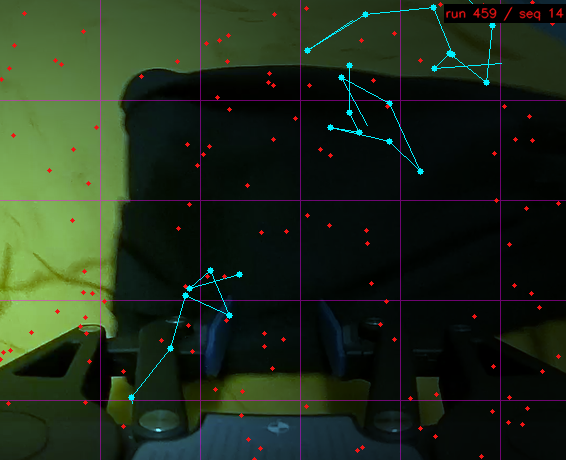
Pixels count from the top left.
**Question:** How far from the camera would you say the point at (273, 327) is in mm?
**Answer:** 149 mm

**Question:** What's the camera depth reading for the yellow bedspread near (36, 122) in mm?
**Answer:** 202 mm

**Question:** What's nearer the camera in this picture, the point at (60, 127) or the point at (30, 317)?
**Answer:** the point at (30, 317)

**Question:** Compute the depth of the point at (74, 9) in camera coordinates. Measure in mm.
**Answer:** 299 mm

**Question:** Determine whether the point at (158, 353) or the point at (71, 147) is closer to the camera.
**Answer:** the point at (158, 353)

